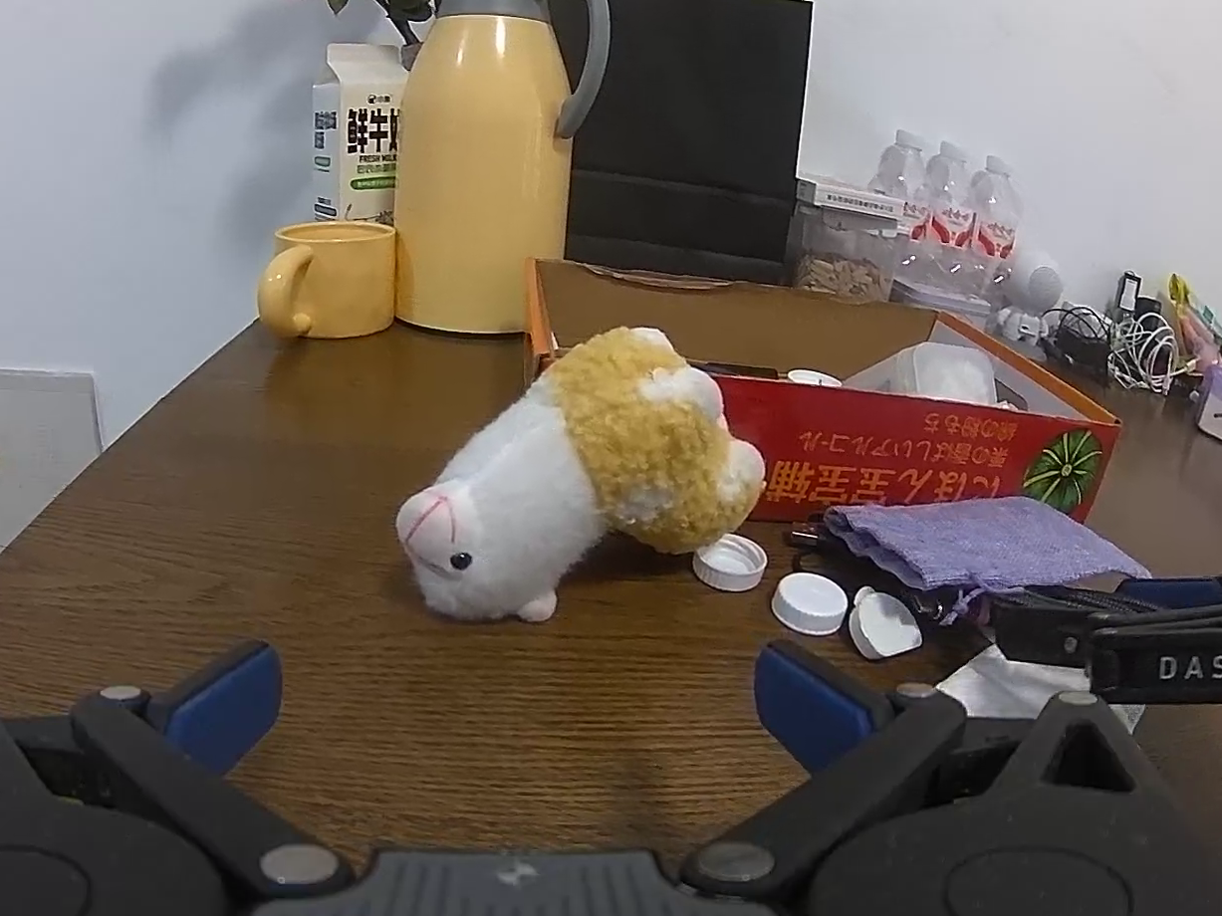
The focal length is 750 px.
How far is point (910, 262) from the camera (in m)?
0.723
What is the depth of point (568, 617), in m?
0.265
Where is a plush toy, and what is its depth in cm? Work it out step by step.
Pixel: (575, 485)
Edge pixels: (405, 553), (723, 408)
Span in pixels = sqrt((723 - 405)^2 + (553 - 408)^2) = 349 px
Real span: about 11.1 cm
Depth = focal length * real span / span in pixels = 750 * 11.1 / 349 = 23.9 cm
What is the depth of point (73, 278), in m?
0.814
